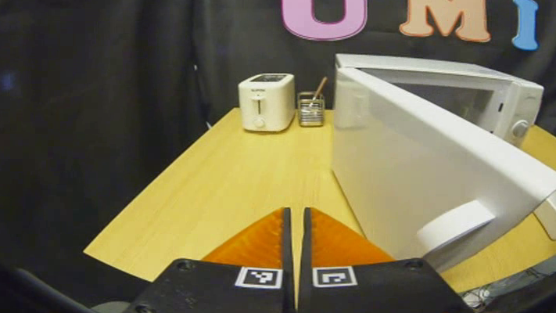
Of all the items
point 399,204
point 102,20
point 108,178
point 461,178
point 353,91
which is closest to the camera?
point 461,178

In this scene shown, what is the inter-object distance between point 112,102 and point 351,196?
25.15 inches

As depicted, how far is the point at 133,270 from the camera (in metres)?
0.262

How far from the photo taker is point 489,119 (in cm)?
34.8

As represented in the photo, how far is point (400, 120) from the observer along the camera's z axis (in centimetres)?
18.9

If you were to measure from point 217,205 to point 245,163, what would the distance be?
0.479ft

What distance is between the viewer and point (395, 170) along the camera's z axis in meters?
0.210

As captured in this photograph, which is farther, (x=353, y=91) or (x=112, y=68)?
(x=112, y=68)

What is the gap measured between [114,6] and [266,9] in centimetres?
48.5

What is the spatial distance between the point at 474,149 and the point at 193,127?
0.914 metres

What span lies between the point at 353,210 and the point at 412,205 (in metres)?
0.164

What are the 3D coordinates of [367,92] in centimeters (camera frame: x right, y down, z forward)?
(9.8, -7.7, 25.0)

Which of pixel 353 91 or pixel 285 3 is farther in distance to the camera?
pixel 285 3

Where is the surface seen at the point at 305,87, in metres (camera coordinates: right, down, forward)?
(0.092, -0.266, 0.813)

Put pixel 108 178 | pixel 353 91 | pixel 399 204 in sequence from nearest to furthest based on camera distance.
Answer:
pixel 399 204
pixel 353 91
pixel 108 178

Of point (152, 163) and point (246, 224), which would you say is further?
point (152, 163)

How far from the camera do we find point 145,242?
1.025 feet

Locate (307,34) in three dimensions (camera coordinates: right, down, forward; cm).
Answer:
(8.9, -43.8, 69.8)

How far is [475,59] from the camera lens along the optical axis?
573mm

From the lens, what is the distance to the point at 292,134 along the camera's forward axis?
645mm

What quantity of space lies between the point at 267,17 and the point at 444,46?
0.597 meters

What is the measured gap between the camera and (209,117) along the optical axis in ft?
3.048

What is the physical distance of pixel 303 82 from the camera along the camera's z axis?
2.640 feet
